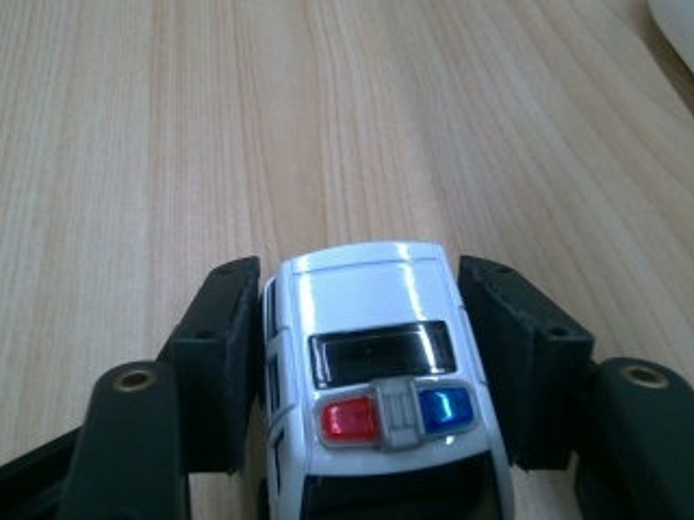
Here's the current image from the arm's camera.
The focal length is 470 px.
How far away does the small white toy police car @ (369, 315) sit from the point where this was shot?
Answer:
7.6cm
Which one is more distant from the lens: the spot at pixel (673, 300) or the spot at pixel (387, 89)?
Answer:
the spot at pixel (387, 89)
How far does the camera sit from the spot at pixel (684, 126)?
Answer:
14.5cm
